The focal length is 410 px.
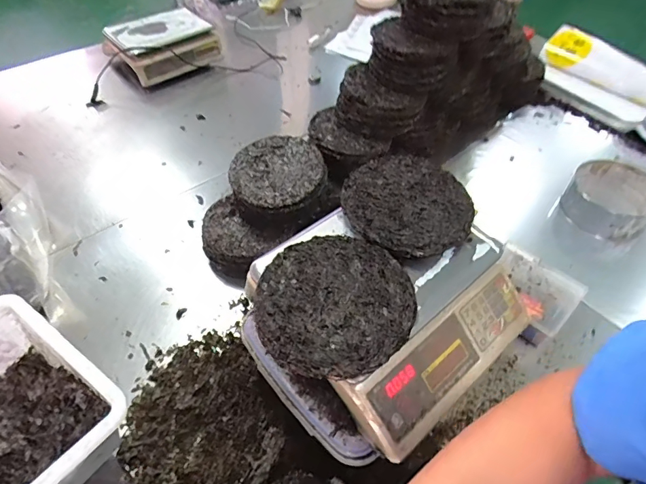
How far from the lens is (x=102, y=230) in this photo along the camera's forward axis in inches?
40.35

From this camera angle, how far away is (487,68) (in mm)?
1181

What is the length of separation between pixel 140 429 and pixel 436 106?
96.9cm

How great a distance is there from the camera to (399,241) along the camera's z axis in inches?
23.85

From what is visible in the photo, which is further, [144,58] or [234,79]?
[234,79]

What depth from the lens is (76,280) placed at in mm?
938

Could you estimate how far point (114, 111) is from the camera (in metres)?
1.358

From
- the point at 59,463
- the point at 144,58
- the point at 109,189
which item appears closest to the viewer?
the point at 59,463

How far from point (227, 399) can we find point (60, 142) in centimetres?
103.4

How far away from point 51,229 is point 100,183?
0.643 feet

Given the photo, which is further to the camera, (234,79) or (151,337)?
(234,79)

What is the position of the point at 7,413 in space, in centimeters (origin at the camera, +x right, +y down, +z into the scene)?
(-41.6, 22.6, 54.5)

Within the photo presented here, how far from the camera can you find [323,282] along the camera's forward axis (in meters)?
0.557

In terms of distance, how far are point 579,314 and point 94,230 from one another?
3.748ft

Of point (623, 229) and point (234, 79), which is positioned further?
point (234, 79)

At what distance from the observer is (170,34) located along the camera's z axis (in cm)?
137.4

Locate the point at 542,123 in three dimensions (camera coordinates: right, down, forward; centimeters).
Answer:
(72.1, -39.0, 134.8)

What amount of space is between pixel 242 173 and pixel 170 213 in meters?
0.289

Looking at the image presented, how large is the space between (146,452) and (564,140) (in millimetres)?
1382

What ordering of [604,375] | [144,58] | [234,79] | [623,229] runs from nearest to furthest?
[604,375] → [623,229] → [144,58] → [234,79]

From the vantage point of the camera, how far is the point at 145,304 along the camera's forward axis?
0.896 meters

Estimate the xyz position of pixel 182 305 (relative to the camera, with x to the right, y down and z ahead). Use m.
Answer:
(-0.306, 0.138, 0.895)

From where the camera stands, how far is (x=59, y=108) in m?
1.340
